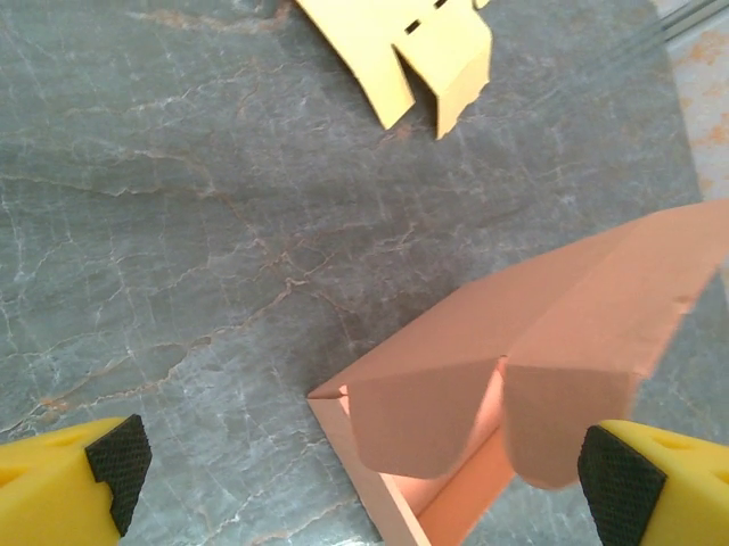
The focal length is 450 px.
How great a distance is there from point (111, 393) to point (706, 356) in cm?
63.9

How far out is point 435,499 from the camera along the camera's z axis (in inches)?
10.59

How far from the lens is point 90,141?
214 millimetres

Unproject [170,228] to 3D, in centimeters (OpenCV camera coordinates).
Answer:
(-9.6, -2.3, 22.7)

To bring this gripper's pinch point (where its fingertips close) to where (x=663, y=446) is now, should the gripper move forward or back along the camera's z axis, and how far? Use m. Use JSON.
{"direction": "back", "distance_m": 0.018}

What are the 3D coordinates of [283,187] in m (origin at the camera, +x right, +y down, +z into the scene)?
(-0.045, -0.052, 0.268)

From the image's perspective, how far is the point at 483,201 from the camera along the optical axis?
368 mm

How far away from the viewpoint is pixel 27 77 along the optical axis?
8.09 inches

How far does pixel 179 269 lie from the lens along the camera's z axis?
0.225 m

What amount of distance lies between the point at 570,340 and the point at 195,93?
0.746 feet

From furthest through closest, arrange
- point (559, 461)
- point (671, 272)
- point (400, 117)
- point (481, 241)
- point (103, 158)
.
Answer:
point (481, 241)
point (400, 117)
point (103, 158)
point (671, 272)
point (559, 461)

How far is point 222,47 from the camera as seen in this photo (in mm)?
264

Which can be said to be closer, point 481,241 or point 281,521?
point 281,521

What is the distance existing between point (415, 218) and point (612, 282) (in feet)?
0.557

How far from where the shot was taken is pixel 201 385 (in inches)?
8.67

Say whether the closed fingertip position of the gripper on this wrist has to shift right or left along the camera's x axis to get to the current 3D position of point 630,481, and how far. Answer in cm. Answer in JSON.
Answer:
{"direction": "right", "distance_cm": 4.6}

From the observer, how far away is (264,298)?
0.247 meters

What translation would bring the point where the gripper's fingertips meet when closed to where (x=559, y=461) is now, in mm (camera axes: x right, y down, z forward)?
(55, 18, 31)

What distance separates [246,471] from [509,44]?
441mm

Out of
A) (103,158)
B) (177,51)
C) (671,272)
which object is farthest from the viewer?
(177,51)

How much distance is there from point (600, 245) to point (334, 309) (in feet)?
0.485

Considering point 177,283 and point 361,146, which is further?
point 361,146

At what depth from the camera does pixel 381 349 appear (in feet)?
0.851

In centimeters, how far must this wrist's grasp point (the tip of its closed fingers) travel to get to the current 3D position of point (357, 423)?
11.4

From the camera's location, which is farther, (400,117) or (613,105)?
(613,105)

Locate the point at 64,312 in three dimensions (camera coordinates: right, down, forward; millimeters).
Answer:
(-129, 17, 195)

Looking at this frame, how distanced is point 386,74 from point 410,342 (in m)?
0.190
